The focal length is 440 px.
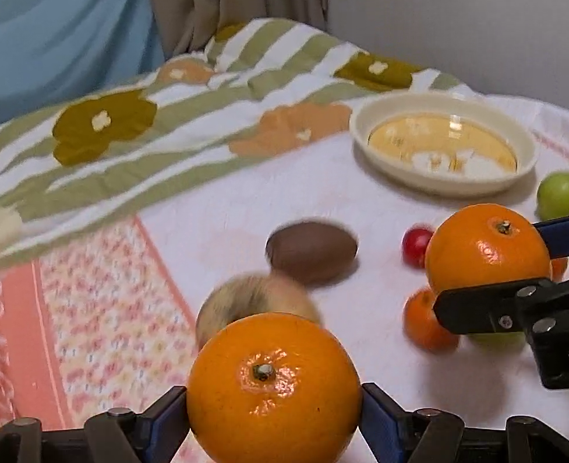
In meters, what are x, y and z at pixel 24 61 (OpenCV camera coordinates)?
(-0.857, -0.606, 1.194)

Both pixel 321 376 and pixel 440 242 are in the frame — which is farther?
pixel 440 242

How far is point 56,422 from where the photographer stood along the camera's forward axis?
240mm

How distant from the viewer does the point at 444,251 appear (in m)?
0.173

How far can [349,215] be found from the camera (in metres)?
0.374

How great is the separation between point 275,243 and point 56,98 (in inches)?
53.99

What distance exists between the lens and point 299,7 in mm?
1497

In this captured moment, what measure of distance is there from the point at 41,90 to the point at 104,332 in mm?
1334

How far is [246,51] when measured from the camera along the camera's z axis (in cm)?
121.1

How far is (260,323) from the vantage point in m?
0.139

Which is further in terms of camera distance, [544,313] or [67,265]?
[67,265]

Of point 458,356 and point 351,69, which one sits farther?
point 351,69

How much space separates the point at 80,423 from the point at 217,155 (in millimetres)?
633

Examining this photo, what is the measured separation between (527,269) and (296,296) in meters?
0.123

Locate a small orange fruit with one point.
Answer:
(424,318)

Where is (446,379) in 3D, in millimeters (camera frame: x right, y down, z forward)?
(102, 89, 246)

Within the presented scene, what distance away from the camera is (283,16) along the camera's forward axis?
1493 millimetres

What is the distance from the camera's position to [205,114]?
0.900 m
